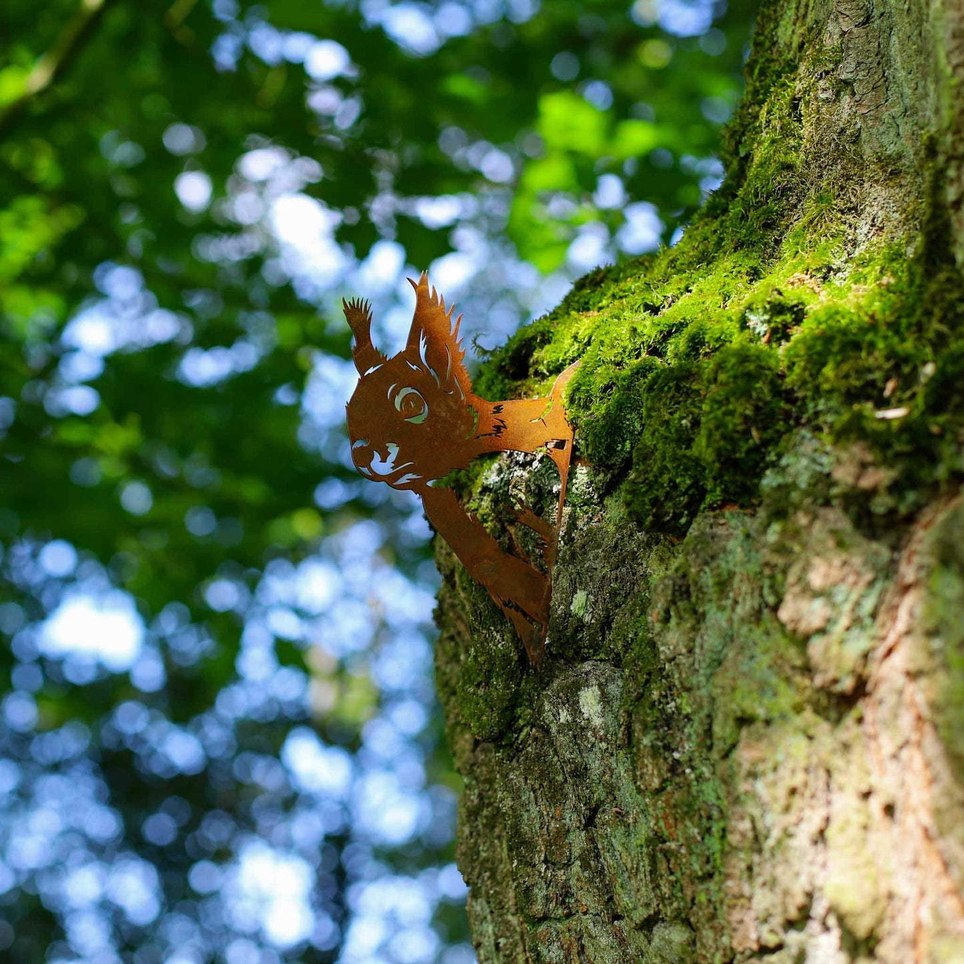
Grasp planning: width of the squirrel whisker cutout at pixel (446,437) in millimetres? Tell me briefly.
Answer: Roughly 105 mm.
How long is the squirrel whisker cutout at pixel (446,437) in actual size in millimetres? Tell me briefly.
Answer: Looks like 190 mm.
